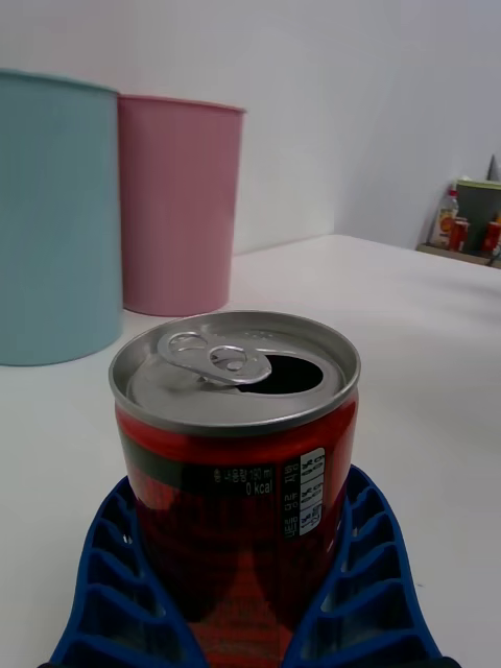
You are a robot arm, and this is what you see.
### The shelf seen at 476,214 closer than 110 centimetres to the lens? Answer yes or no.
No.

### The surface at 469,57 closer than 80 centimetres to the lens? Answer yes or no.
No.

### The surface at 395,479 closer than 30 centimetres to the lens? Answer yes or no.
Yes.

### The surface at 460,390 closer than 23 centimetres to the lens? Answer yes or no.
No.

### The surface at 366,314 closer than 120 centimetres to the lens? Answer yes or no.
Yes.

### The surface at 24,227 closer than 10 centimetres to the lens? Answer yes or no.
No.

